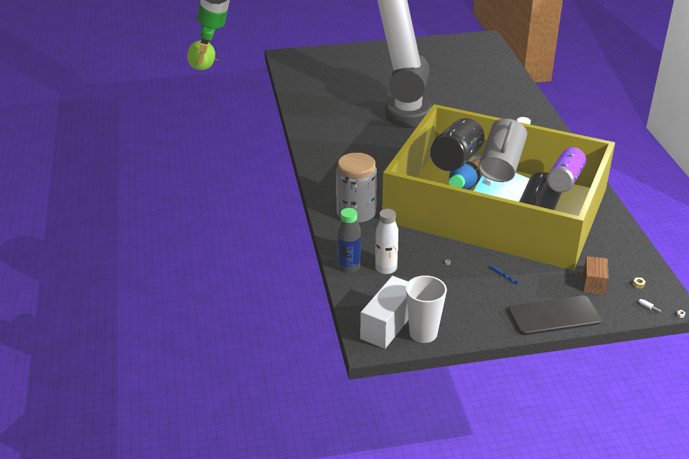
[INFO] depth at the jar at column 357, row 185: 6.2 feet.
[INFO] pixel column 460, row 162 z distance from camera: 6.3 feet.
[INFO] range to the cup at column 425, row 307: 5.3 feet.
